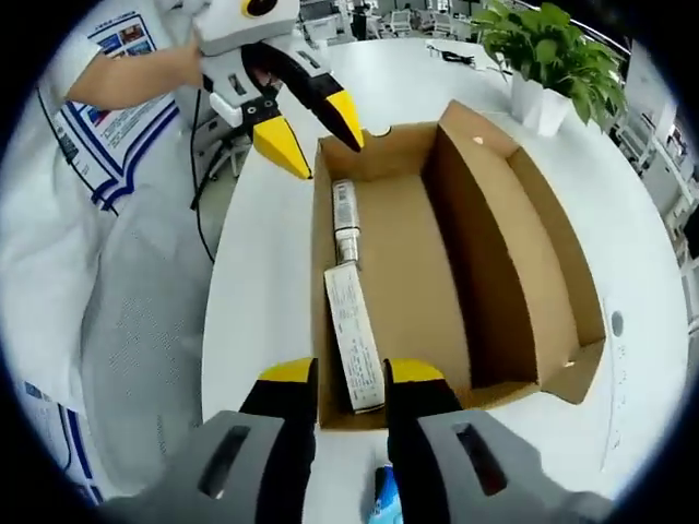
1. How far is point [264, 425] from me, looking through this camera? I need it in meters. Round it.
Approximately 0.06 m.
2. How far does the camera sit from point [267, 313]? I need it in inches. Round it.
10 in or so.
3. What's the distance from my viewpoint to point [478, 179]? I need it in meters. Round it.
Somewhere near 0.19 m.
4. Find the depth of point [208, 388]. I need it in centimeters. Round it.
It's 22 cm away.
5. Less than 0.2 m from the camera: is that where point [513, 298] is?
Yep.
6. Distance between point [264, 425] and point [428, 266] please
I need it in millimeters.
About 227 mm apart.
